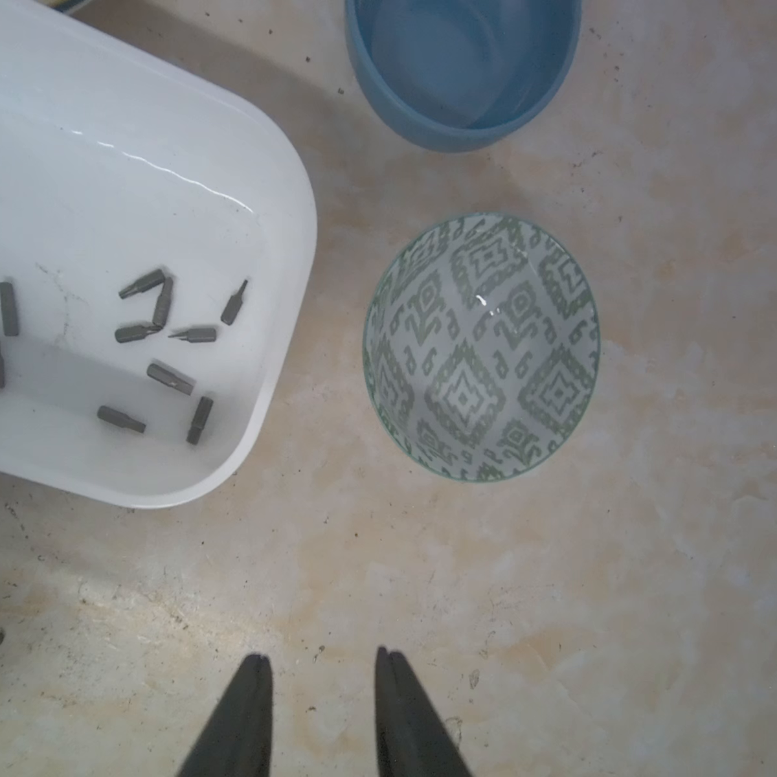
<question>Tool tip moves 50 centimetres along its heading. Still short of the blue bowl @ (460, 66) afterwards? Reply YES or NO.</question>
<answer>NO</answer>
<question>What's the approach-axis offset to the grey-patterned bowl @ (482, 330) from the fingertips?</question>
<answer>Approximately 7.1 inches</answer>
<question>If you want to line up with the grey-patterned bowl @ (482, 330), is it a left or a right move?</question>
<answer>Right</answer>
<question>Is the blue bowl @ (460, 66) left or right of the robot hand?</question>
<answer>Right</answer>
